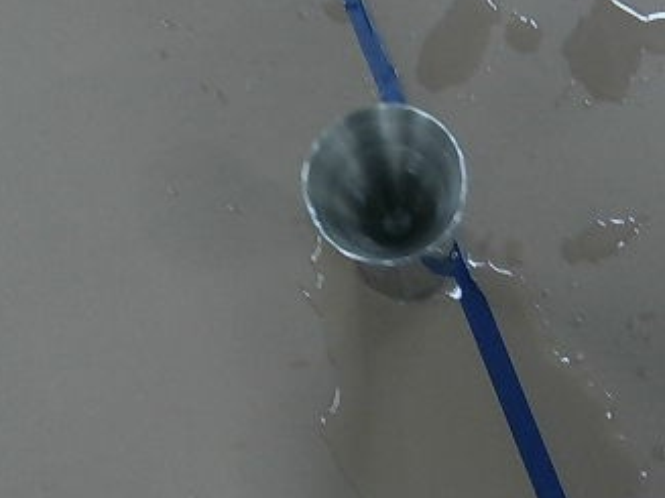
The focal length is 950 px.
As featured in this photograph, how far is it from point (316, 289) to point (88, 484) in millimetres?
118

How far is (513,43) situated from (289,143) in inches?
4.11

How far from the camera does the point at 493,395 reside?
373 millimetres

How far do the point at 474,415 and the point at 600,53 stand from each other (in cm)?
16.0

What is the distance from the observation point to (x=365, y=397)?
1.246 feet

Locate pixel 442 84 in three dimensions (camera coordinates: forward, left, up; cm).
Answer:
(39.7, -4.7, 7.0)

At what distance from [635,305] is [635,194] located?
46mm

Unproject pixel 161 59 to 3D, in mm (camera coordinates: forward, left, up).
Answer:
(416, 74, 82)

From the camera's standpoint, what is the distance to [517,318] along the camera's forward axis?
37.7cm

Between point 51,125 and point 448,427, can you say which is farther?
point 51,125

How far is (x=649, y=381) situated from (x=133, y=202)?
0.224m

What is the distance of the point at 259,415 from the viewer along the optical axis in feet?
1.261

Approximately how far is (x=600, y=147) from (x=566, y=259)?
0.162 feet

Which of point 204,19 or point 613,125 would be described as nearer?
point 613,125

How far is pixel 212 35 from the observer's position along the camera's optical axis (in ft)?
1.360

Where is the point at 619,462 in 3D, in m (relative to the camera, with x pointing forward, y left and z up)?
(0.363, -0.111, -0.083)

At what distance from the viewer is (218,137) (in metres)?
0.406

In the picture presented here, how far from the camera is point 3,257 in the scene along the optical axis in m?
0.410

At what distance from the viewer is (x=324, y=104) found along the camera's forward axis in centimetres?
40.2

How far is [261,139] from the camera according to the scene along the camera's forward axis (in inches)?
15.88
